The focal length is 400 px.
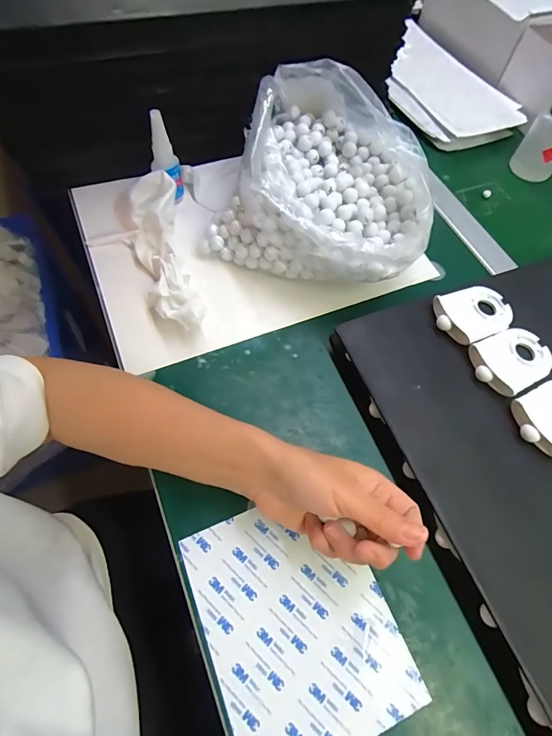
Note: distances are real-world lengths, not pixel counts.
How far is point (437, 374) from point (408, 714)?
0.874 feet

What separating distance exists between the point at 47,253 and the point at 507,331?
1021mm

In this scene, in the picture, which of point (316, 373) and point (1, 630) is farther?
point (316, 373)

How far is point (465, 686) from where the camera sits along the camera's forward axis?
28.9cm

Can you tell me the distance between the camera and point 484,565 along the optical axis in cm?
33.8

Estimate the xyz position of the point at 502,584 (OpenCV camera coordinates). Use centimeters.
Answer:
(18.9, 18.1, 32.8)

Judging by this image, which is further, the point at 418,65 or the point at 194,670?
the point at 418,65

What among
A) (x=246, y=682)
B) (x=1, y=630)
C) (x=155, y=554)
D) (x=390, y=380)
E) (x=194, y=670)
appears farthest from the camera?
(x=155, y=554)

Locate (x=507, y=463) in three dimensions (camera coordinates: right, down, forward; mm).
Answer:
(207, 86, 349)

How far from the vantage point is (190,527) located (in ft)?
1.076

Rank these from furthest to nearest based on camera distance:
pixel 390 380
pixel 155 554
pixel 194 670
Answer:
pixel 155 554
pixel 194 670
pixel 390 380

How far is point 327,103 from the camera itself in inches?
19.03

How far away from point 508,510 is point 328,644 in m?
0.188

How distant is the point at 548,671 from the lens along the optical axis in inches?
11.36

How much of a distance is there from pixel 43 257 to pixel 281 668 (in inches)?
40.81

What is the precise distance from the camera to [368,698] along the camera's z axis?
0.283m

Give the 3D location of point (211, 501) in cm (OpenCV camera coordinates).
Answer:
(-5.4, 11.3, 33.6)

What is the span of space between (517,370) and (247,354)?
26.4 cm

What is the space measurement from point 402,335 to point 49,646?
0.376 meters

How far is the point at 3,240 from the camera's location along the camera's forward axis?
813 millimetres

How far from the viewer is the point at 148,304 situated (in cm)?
42.9

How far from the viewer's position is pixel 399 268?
15.40 inches

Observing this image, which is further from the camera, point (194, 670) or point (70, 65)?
point (194, 670)
